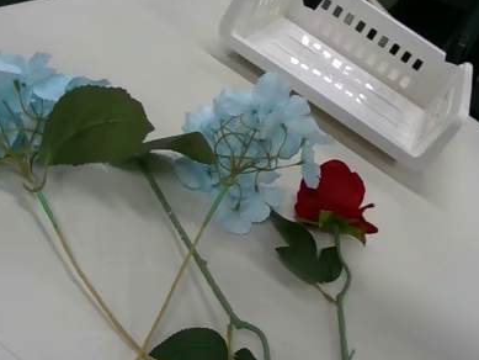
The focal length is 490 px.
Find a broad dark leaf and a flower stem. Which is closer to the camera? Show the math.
Broad dark leaf: pixel (203, 348), depth: about 35.2 cm
Flower stem: pixel (42, 197), depth: about 40.0 cm
Comparison: 35.2 < 40.0
Closer to the camera: broad dark leaf
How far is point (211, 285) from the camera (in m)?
0.42
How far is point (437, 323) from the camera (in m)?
0.51
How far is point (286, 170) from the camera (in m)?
0.58
